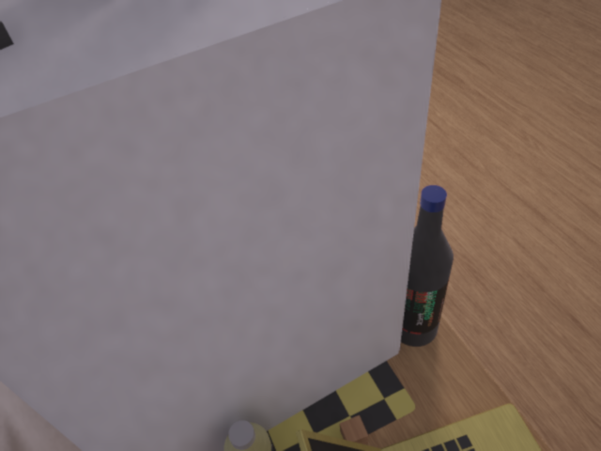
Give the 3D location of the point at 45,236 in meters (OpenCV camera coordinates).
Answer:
(-0.174, 0.007, 0.345)

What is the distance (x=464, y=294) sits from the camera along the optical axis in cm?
172.5

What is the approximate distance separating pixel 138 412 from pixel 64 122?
35.0 cm

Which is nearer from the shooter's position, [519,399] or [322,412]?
[322,412]

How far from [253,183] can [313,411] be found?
459mm

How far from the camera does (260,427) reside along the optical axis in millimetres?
634

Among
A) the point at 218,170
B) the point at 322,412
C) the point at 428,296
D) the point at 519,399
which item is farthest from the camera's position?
the point at 519,399

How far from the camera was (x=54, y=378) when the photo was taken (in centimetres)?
43.8

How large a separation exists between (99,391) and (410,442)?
1.400 feet

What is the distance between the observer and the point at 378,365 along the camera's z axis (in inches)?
30.94

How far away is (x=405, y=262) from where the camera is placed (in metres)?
0.62

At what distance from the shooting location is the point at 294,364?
2.112ft

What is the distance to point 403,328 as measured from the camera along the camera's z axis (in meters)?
0.78

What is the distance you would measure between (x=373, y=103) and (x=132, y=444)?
45.5cm

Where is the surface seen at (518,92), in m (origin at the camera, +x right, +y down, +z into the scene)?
(1.066, -0.649, 2.471)

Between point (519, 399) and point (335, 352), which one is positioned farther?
point (519, 399)

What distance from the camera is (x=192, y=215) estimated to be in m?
0.40

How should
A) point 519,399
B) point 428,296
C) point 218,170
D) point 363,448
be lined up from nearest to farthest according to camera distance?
1. point 218,170
2. point 363,448
3. point 428,296
4. point 519,399

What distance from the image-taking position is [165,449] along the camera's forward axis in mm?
617

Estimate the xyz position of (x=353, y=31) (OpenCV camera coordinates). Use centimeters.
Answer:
(3.8, -14.0, 36.5)

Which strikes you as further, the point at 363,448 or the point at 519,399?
the point at 519,399

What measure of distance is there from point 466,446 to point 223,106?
57.6cm

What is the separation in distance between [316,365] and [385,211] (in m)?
0.26
